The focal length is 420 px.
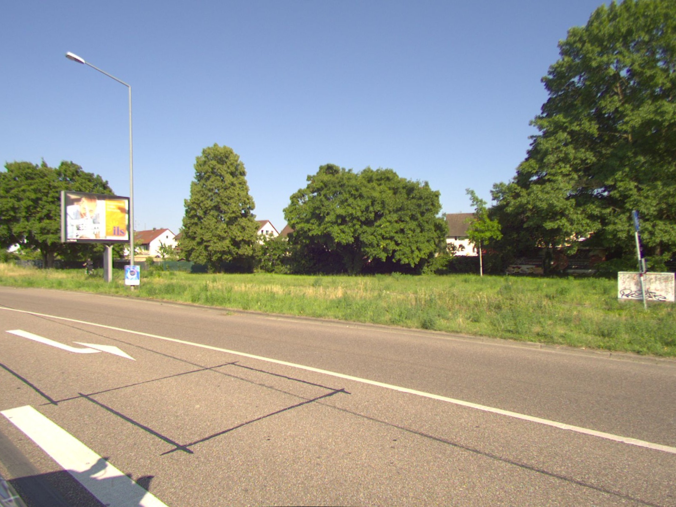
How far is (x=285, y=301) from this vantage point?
13.4 metres

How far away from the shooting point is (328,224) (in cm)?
3630

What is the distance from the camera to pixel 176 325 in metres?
10.0

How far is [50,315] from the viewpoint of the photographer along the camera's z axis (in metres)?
11.9

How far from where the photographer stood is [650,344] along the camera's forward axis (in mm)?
7217

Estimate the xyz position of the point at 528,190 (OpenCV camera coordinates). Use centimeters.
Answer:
(1498, -483, 3426)

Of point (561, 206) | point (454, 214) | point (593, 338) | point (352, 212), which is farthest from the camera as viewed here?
point (454, 214)

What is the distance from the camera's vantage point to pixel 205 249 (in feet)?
153

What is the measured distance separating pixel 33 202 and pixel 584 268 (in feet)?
209

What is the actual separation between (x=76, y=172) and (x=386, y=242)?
154ft

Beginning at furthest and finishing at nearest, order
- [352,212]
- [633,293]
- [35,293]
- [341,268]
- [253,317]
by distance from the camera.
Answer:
[341,268] → [352,212] → [35,293] → [633,293] → [253,317]

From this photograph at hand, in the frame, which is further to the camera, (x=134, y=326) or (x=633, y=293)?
(x=633, y=293)

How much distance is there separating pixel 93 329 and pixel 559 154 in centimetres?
3359

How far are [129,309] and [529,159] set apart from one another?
33569 mm

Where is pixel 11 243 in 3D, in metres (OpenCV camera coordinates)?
(-45.52, -1.33, 55.98)

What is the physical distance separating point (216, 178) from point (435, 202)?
82.0 ft

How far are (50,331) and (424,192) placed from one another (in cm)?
3271

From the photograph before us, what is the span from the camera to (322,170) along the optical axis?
43745 millimetres

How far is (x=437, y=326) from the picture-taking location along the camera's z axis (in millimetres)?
9134

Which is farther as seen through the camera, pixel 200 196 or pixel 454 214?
pixel 454 214

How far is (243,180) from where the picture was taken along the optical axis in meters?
49.0

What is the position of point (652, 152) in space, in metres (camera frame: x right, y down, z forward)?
(22.45, -7.03, 31.64)
